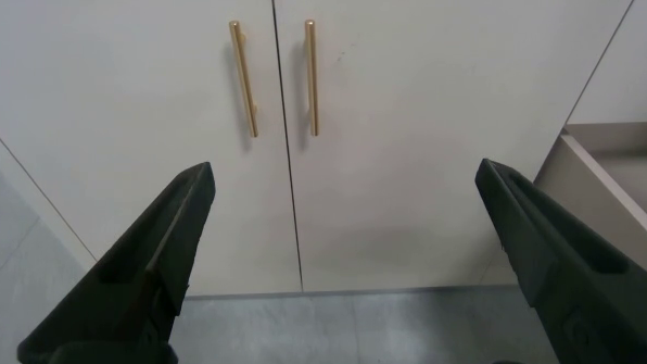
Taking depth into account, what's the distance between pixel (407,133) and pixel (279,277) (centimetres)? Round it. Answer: The 3D distance between pixel (407,133) and pixel (279,277) comes to 40 cm.
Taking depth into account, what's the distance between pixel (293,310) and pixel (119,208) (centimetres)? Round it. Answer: The 3D distance between pixel (293,310) and pixel (119,208) comes to 44 cm.
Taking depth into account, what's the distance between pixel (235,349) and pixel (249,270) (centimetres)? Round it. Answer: The 3D distance between pixel (235,349) and pixel (249,270) comes to 22 cm.
